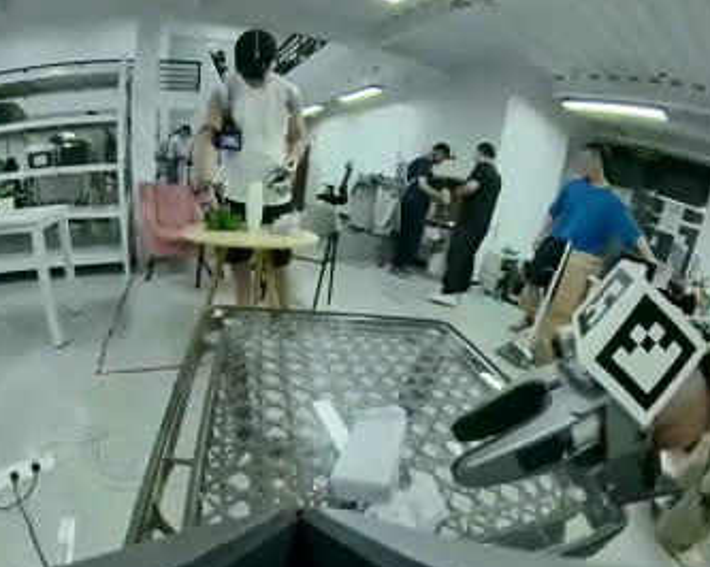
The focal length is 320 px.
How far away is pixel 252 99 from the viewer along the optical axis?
1.444 meters

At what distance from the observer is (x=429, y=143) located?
13.854ft

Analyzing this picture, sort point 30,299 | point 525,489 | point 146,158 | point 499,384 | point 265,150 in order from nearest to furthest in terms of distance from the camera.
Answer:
point 525,489 → point 499,384 → point 265,150 → point 30,299 → point 146,158

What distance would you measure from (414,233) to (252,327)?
356.2cm

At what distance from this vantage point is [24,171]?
71.30 inches

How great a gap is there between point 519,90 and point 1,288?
5.490m

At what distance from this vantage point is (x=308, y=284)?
9.793 feet

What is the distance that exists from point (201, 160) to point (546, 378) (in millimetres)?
1612

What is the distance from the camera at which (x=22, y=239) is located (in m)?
2.500

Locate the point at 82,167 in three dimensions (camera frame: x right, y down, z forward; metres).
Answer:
(-2.148, -1.077, 2.046)

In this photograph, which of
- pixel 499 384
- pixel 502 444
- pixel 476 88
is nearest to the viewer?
pixel 502 444

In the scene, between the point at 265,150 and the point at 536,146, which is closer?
the point at 265,150

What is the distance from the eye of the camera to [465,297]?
3565 millimetres

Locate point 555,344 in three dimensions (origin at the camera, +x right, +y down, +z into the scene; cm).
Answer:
(16.5, 4.3, 24.8)

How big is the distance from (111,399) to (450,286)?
3128 mm

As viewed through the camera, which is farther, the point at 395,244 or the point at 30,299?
the point at 395,244

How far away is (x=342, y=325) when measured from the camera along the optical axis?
73.7cm

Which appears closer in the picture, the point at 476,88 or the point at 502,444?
the point at 502,444

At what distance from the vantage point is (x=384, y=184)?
4.580 meters

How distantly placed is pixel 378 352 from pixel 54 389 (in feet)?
4.903

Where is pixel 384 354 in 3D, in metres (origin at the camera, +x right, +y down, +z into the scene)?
(0.063, 0.144, 0.647)

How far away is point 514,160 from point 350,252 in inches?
88.78

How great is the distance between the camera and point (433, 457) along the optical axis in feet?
1.289
